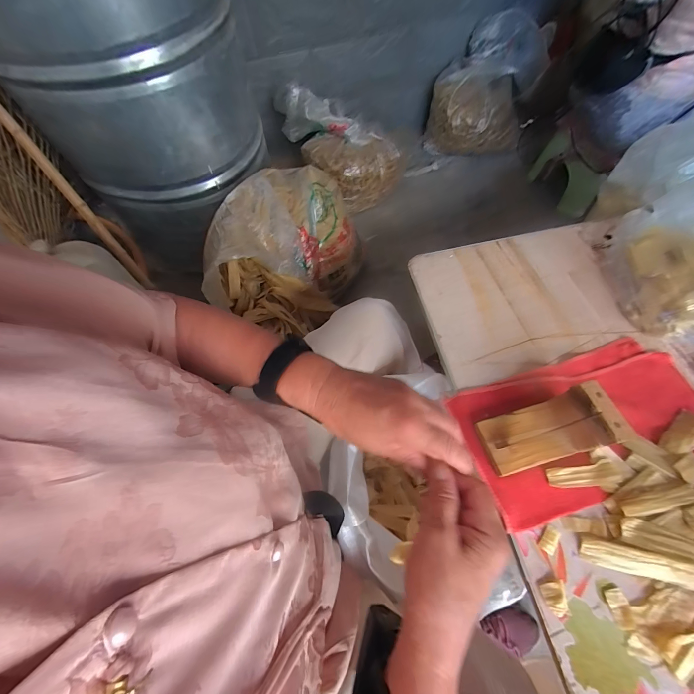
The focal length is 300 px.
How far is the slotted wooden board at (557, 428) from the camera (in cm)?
31.4
